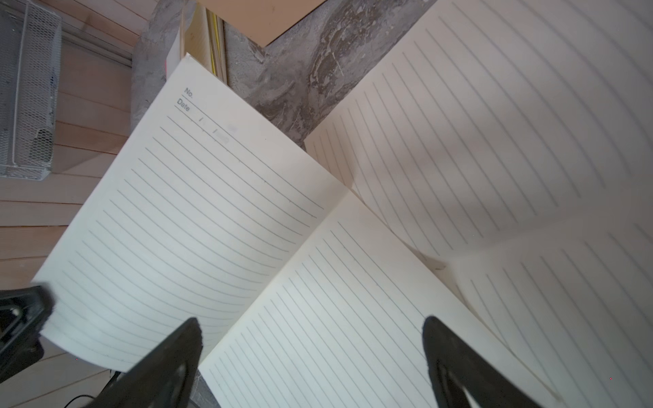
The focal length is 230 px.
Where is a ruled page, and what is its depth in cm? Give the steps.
Location: (209, 200)
Edges: (74, 353), (268, 121)
Size in pixels = √((268 − 74)² + (353 − 121)²) = 302 px
Actual size ≈ 21.9 cm
Depth = focal length × actual size / size in pixels = 230 × 21.9 / 302 = 16.7 cm
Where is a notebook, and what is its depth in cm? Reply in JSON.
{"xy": [488, 139], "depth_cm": 13.4}
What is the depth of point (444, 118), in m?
0.148
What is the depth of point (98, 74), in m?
0.614
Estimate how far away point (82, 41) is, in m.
0.584
